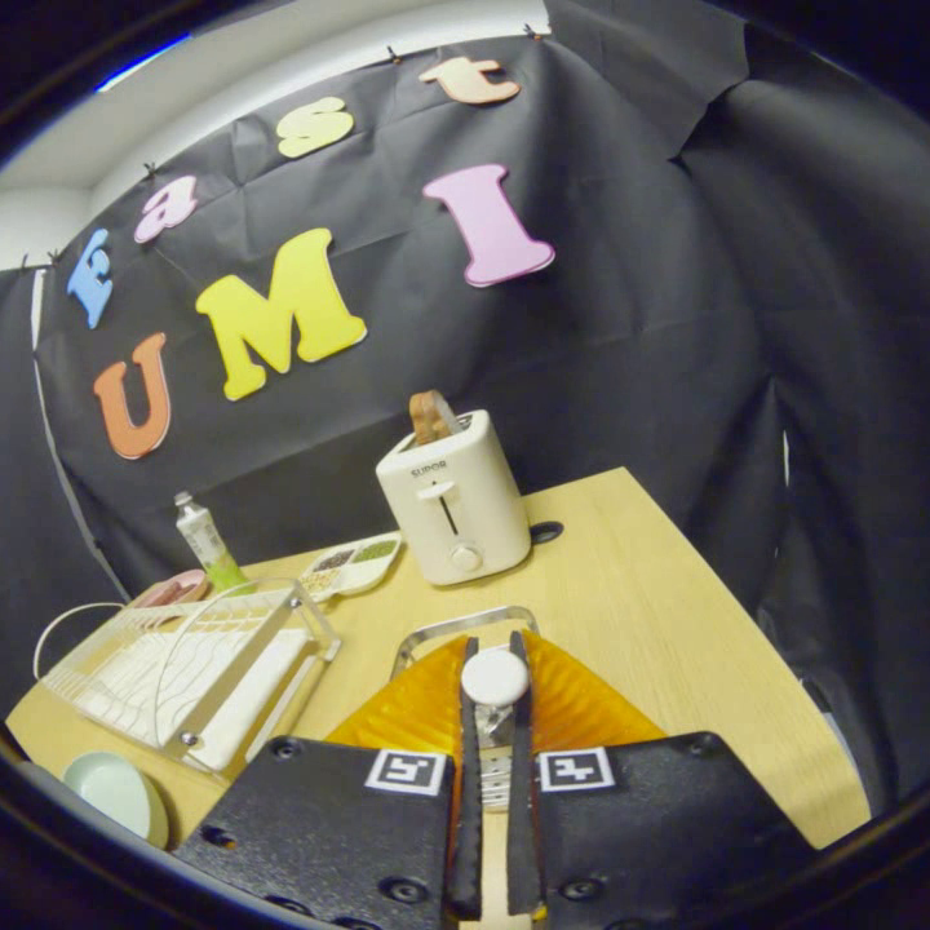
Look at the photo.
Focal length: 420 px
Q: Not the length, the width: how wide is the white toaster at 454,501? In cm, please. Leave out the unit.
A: 12.5
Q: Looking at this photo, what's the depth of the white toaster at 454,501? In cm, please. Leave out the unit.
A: 38.8
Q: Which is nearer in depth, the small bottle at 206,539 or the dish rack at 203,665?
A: dish rack
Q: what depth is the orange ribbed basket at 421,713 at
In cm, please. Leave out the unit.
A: 9.2
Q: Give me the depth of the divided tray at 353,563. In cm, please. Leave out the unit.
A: 54.6
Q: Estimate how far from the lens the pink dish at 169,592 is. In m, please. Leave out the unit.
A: 0.580
